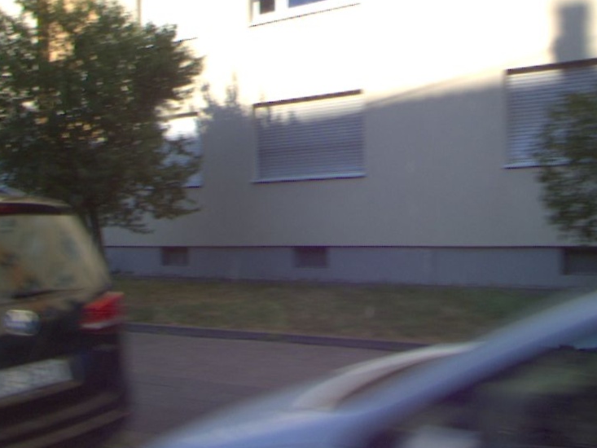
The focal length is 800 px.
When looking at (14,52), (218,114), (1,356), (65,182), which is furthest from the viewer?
(218,114)

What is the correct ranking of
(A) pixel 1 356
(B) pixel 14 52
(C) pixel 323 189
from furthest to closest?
(C) pixel 323 189 > (B) pixel 14 52 > (A) pixel 1 356

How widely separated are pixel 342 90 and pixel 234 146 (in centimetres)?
265

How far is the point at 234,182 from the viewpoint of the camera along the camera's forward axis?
1510cm

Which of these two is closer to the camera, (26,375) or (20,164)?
(26,375)

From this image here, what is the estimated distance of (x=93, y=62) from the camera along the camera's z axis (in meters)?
11.2

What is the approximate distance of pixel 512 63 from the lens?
11585mm

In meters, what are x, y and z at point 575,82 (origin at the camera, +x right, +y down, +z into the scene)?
(3.94, -1.92, 11.15)

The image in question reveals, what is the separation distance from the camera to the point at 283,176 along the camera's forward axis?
47.9ft

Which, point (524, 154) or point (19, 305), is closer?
point (19, 305)

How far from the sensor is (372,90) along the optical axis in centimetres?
1314

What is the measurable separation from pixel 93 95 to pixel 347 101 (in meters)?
4.27

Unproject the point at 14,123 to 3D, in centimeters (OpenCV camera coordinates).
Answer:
(-420, -144, 1217)

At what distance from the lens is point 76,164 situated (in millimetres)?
12088

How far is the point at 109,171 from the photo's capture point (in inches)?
453

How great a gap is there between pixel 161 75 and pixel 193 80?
2.43ft

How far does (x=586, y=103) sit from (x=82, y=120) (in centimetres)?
706

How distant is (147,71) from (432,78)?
434 centimetres

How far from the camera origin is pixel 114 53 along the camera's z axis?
11498 mm

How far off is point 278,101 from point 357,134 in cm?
186

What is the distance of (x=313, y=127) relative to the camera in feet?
46.2

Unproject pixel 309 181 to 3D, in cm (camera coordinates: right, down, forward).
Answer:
(21, -71, 1401)

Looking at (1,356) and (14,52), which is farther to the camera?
(14,52)
